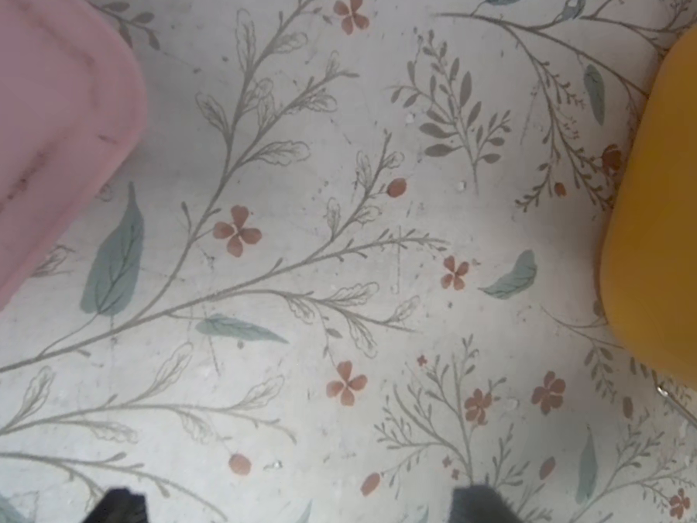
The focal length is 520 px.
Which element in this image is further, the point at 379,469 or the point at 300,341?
the point at 379,469

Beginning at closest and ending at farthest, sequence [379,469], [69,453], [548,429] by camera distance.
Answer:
[69,453], [379,469], [548,429]

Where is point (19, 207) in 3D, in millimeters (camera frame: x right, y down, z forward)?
(-70, -11, 104)

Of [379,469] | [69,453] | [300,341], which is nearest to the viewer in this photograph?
[69,453]

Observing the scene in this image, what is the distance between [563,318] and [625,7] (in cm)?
12.2

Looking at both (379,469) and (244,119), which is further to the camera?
(379,469)

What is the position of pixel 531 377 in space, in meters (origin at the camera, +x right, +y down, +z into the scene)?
(0.071, 0.042, 0.220)

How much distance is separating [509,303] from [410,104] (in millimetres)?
82

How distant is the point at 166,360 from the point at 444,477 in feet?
0.37

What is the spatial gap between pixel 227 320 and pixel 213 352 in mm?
10

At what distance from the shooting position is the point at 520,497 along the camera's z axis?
22.4cm

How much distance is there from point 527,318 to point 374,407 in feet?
0.23

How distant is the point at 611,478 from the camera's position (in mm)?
248

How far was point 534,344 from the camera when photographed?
0.717 ft

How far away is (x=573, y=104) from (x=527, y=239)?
0.176 ft

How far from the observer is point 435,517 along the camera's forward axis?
0.673 ft

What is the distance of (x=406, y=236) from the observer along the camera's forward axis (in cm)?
18.5

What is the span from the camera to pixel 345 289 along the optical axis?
6.93 inches

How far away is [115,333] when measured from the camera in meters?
0.14

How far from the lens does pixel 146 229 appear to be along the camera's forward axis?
0.14m

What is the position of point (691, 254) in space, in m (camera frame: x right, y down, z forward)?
(0.112, -0.003, 0.187)

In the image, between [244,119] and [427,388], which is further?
[427,388]

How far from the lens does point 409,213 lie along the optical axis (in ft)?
0.60
